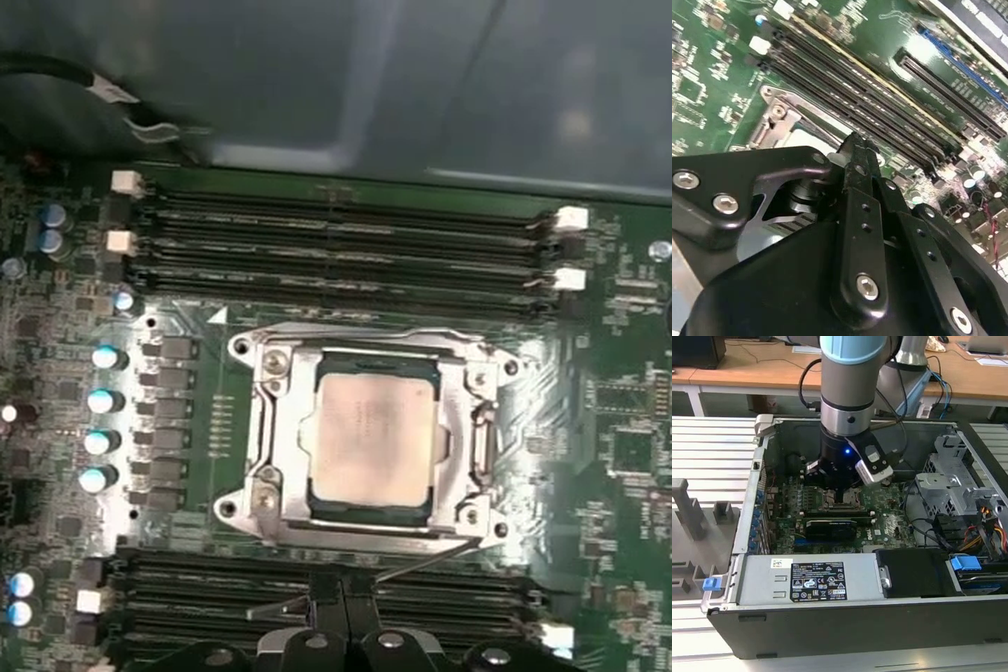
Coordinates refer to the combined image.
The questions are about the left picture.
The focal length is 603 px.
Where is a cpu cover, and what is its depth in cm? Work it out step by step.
Location: (277, 397)
Edge pixels: (250, 426), (496, 450)
Apparent span = √((496 - 250)² + (450 - 426)²) = 247 px
True span ≈ 8.3 cm
Distance = focal length × true span / apparent span = 603 × 8.3 / 247 = 20.3 cm
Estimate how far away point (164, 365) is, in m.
0.207
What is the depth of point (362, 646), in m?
0.112
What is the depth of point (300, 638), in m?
0.111
